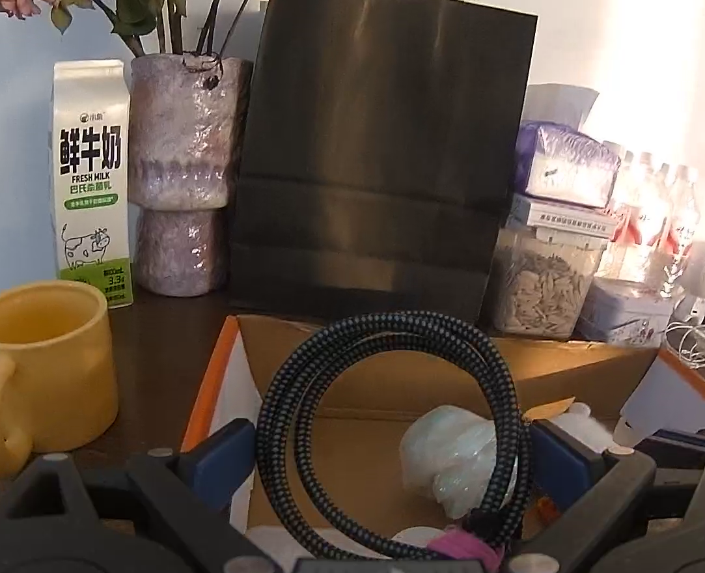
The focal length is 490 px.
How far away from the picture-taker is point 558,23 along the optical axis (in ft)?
1.607

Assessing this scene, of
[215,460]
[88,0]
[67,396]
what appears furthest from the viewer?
[88,0]

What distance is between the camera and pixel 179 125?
16.11 inches

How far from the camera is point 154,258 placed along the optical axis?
0.470 m

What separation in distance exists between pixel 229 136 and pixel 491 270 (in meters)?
0.301

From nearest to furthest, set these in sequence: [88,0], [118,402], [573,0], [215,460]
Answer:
[215,460]
[118,402]
[88,0]
[573,0]

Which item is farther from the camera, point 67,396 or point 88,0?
point 88,0

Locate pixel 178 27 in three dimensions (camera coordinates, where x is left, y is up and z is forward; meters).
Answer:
(0.162, 0.235, 0.377)

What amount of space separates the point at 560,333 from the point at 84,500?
51.0cm

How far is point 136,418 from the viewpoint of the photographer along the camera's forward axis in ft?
0.975

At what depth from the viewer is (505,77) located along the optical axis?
407mm

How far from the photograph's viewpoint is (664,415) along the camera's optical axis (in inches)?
12.07

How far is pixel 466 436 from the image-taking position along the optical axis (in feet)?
0.773

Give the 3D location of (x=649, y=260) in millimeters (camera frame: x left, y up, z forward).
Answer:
(-390, 39, 555)

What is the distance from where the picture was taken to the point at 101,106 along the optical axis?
365 millimetres

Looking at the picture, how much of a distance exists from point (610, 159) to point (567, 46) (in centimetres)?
18.6

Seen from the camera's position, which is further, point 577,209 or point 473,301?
point 473,301

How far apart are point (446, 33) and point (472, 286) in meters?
0.250

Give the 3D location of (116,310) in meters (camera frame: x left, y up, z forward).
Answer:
(0.232, -0.021, 0.438)

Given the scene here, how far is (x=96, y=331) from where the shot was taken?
0.257 metres

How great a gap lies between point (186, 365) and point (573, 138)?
39.6 cm

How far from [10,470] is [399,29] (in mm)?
456

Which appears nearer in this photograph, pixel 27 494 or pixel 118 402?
pixel 27 494
